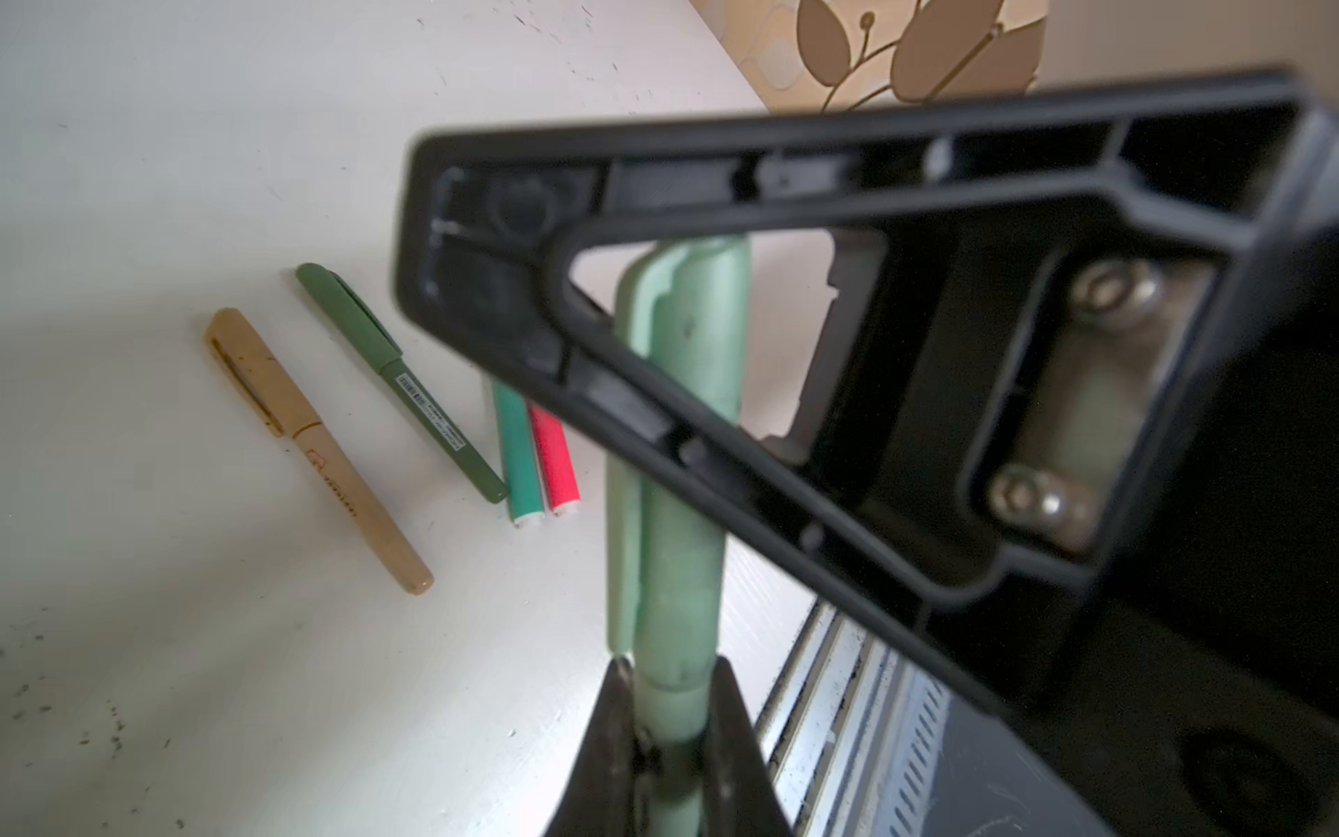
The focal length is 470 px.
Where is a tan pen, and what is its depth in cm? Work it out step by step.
Pixel: (239, 350)
Opposite edges: (213, 317), (420, 592)
Span in pixels = √((420 − 213)² + (592 − 317)²) = 344 px
Physical span ≈ 13.5 cm
Distance from the camera = focal length × physical span / span in pixels = 470 × 13.5 / 344 = 18.4 cm
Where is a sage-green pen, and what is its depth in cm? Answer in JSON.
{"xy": [328, 289], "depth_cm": 21.9}
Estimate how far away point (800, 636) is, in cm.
29.8
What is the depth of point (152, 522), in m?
0.165
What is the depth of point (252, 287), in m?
0.210
